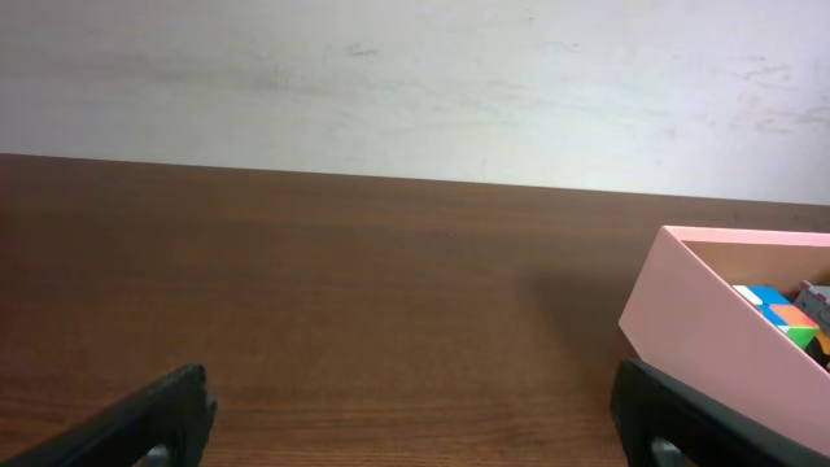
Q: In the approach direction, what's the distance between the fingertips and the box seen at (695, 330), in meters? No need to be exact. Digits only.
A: 0.16
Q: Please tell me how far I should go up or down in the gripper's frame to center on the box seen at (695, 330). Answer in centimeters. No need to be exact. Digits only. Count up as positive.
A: -11
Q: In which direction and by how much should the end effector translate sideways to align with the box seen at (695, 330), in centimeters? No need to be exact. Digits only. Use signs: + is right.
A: 19
